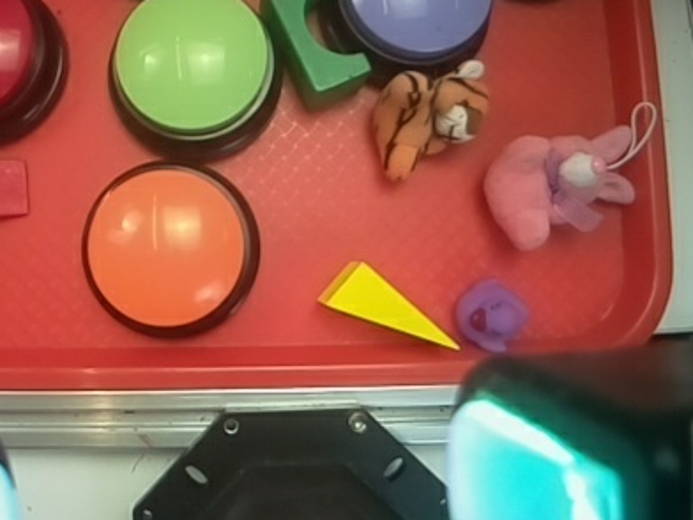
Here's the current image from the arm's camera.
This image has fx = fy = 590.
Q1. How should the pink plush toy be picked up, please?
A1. Please grip its soft body gently, and take care not to snag the white loop on it.

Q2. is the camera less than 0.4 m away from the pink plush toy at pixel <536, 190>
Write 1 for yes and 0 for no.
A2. 1

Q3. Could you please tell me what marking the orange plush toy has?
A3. Dark stripes

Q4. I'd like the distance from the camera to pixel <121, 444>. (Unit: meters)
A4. around 0.274 m

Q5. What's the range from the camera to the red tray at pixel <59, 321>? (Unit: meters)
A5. around 0.272 m

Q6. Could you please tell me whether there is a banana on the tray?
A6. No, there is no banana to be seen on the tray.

